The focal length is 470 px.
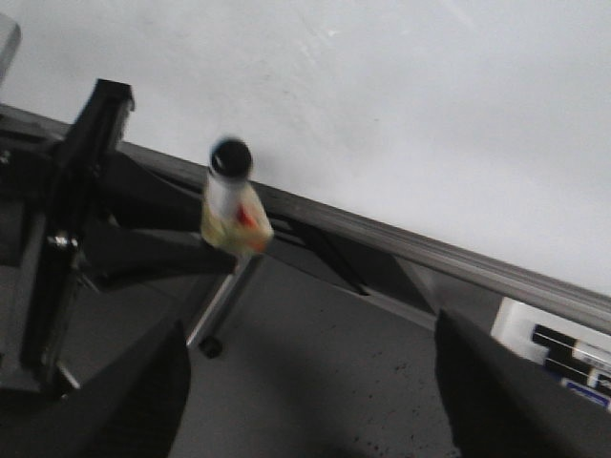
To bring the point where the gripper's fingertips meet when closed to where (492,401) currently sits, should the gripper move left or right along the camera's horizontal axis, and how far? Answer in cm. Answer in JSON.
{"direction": "right", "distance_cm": 3.0}

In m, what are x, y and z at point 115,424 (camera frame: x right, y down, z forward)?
(-0.030, 0.031, 0.072)

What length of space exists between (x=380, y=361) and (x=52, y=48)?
948mm

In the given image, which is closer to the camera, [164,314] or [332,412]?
[332,412]

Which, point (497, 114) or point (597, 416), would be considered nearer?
point (597, 416)

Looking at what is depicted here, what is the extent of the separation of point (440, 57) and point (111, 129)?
0.18 metres

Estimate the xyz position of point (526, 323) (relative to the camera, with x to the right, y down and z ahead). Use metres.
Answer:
(0.179, 0.087, 0.389)

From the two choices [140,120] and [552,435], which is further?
[140,120]

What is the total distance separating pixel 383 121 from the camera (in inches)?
11.15

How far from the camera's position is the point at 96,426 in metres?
0.07

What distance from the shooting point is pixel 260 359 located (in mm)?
1316

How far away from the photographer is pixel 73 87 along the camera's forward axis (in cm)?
52.5

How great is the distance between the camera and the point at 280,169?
1.189 feet

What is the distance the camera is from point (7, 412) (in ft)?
0.75

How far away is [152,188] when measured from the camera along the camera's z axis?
9.31 inches

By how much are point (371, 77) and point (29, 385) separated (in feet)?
0.78

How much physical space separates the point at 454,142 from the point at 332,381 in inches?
40.74

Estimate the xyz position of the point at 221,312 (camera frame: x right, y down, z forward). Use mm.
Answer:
(-270, 285, 1429)

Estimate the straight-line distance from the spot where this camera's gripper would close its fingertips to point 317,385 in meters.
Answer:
1.15

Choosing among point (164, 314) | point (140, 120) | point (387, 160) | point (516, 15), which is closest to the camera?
point (516, 15)

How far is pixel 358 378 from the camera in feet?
3.80

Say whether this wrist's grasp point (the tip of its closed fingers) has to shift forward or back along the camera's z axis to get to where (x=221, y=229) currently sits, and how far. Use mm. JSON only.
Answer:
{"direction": "forward", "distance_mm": 93}

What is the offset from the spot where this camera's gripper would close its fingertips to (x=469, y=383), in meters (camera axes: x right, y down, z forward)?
(0.030, -0.001, -0.028)

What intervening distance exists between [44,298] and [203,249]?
2.86 inches

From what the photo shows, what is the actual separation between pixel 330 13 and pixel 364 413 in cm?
101.9

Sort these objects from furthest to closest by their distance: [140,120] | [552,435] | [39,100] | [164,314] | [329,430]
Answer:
[164,314] → [329,430] → [39,100] → [140,120] → [552,435]

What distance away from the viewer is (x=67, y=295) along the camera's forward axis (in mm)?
223
